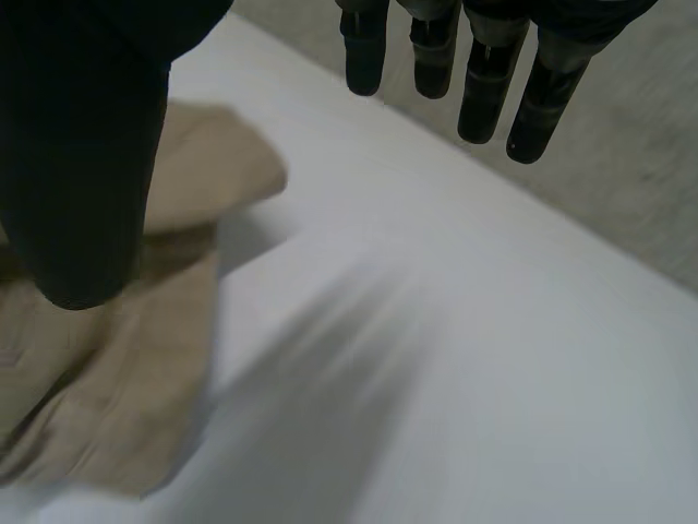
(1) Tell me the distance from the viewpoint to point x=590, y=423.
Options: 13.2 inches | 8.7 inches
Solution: 13.2 inches
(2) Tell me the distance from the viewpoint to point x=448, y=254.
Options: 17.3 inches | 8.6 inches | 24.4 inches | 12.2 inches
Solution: 17.3 inches
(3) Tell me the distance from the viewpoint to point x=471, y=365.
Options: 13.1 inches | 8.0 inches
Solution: 13.1 inches
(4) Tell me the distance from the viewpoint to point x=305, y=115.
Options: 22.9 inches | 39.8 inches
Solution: 22.9 inches
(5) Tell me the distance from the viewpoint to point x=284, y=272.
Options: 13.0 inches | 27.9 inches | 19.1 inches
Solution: 13.0 inches
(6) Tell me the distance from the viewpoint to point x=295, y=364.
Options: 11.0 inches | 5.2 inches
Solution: 11.0 inches
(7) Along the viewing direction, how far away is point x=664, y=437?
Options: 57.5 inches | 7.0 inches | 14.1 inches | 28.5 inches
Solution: 14.1 inches
